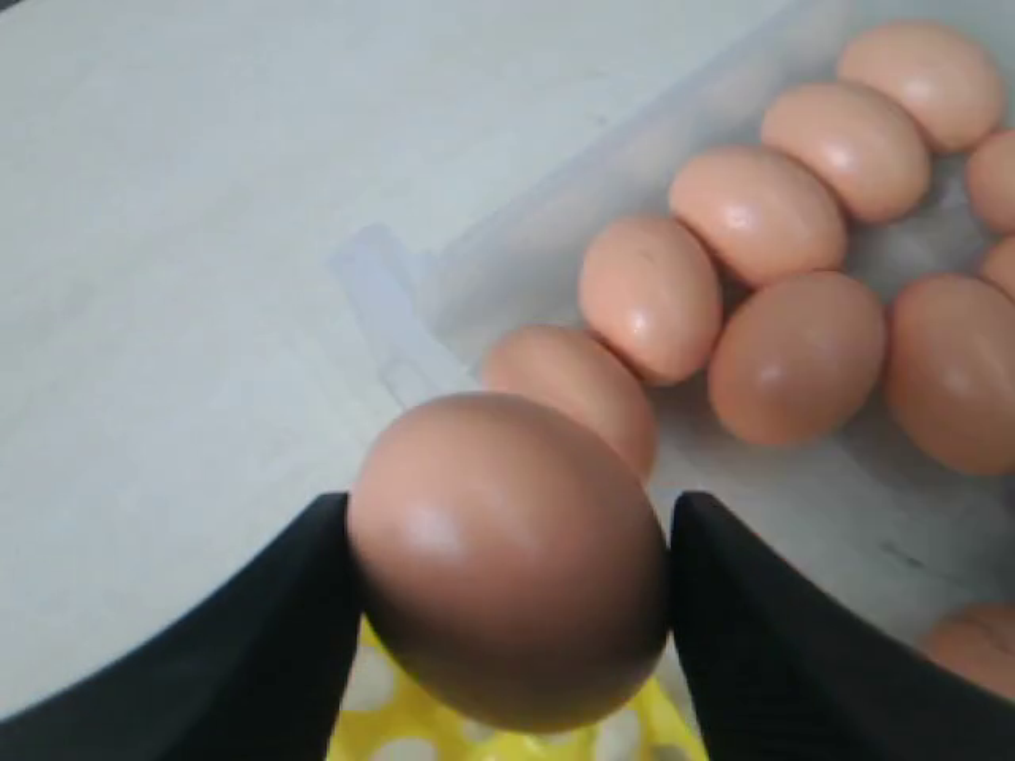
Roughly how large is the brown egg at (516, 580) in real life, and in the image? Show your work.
True size ≈ 4.7 cm
Edge pixels: (474, 393), (550, 730)
Size in the image = √((550 - 474)² + (730 - 393)²) = 345 px
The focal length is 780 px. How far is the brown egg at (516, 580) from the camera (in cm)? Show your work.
Distance = focal length · true size / size in the image = 780 · 4.7 / 345 = 10.6 cm
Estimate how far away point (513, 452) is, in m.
0.104
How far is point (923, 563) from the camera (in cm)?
22.7
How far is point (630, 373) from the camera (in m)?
0.223
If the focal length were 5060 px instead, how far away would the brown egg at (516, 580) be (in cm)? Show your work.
Distance = focal length · true size / size in the image = 5060 · 4.7 / 345 = 68.9 cm
